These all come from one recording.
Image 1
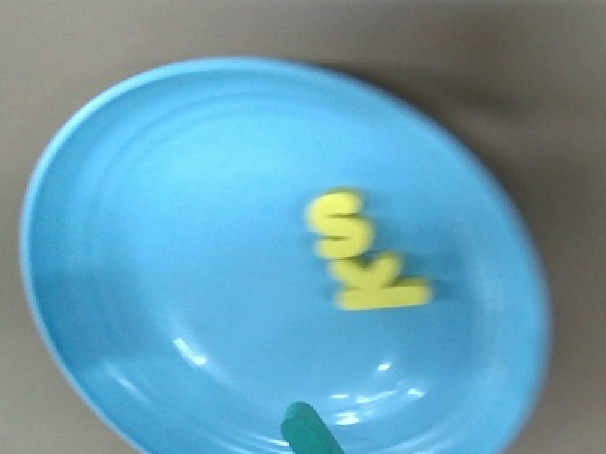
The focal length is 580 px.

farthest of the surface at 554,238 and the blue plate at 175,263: The blue plate at 175,263.
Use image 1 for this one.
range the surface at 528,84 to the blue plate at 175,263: 5.6 inches.
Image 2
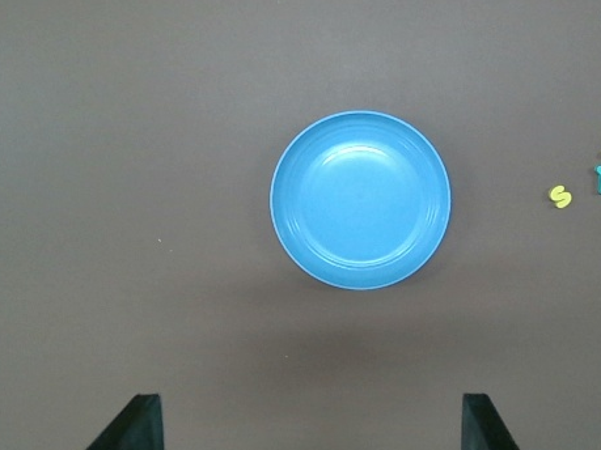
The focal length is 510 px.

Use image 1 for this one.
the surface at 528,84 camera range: 7.1 inches.
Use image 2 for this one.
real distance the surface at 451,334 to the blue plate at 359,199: 7.5 inches.
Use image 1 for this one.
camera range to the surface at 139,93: 7.6 inches.
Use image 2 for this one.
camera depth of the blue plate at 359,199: 22.2 inches.
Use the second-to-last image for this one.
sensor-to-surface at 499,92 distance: 7.2 inches.
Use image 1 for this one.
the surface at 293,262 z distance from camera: 8.6 inches.
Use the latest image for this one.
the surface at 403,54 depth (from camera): 21.5 inches.
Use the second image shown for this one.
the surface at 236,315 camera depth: 23.9 inches.
